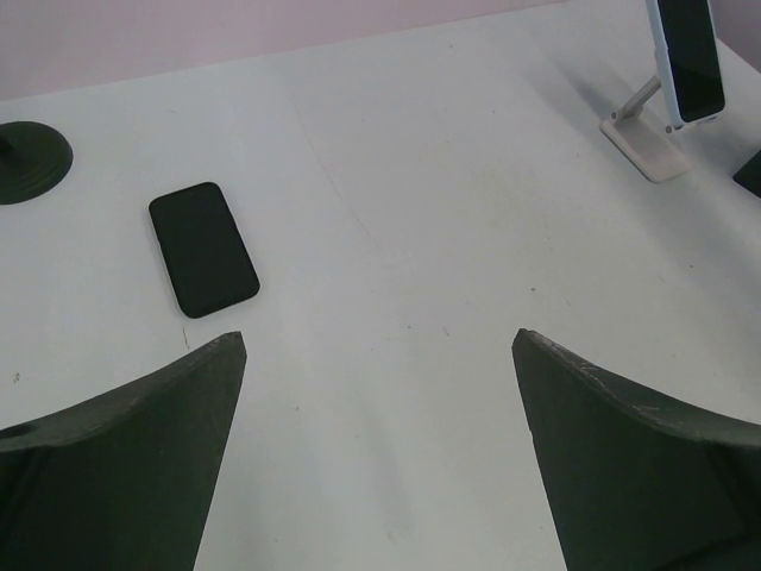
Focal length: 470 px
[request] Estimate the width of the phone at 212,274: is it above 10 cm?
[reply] No.
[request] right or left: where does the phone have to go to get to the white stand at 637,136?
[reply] Right.
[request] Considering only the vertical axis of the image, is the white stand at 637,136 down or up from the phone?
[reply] Up.
